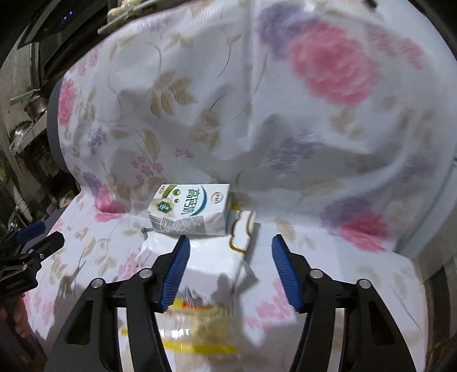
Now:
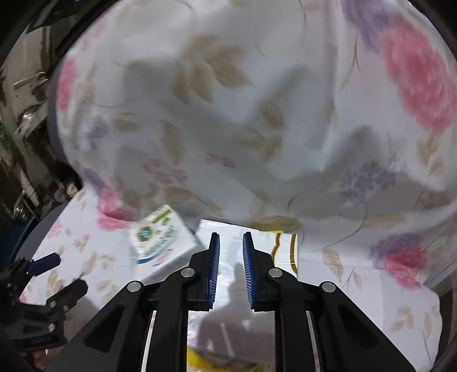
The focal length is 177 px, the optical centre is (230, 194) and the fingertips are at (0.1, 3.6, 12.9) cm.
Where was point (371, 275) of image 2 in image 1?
[326, 241]
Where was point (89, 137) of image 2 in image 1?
[90, 145]
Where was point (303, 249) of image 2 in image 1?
[258, 221]
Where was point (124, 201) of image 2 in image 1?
[117, 193]
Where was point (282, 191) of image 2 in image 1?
[228, 171]
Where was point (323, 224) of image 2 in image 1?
[269, 196]
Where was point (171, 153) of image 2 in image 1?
[151, 151]
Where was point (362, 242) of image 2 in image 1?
[310, 210]
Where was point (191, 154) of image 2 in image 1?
[165, 151]
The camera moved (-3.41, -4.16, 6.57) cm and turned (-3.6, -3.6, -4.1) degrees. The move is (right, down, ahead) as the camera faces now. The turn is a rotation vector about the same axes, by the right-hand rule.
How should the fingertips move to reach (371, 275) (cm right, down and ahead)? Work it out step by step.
In image 1: (326, 241)
Lens distortion: too large to triangulate
Depth ≈ 15.6 cm
Right of the camera ≈ 18.4 cm
Down from the camera ≈ 10.5 cm
From the fingertips = (right, down, depth) − fingertips = (18.4, 10.5, 15.6) − (0.1, 3.6, 12.9) = (18.3, 6.9, 2.7) cm
Would closing now pinch that exact spot? no
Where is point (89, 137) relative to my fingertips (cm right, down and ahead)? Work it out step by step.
In image 1: (90, 145)
Lens distortion: too large to triangulate
Depth ≈ 17.4 cm
Right of the camera ≈ -19.3 cm
Down from the camera ≈ -7.8 cm
From the fingertips = (right, down, depth) − fingertips = (-19.3, -7.8, 17.4) − (0.1, 3.6, 12.9) = (-19.4, -11.4, 4.5) cm
Would closing now pinch that exact spot? no
